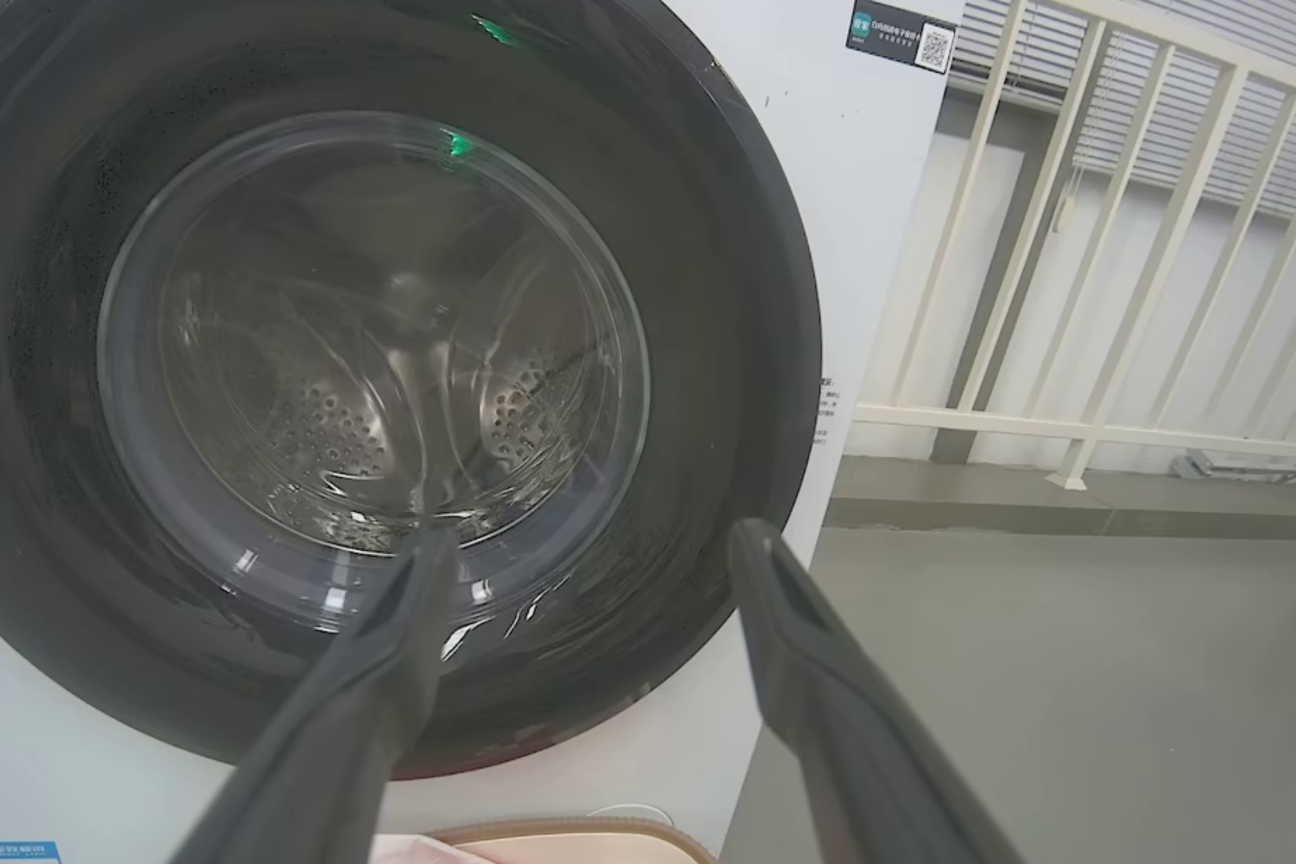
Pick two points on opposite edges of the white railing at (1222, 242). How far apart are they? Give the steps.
Physical span ≈ 92.2 cm
Endpoints: (1168, 446), (1272, 59)
Apparent span = √((1272 − 1168)² + (446 − 59)²) = 401 px
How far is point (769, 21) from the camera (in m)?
0.360
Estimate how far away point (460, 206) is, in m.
0.375
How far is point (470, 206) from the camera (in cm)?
37.5
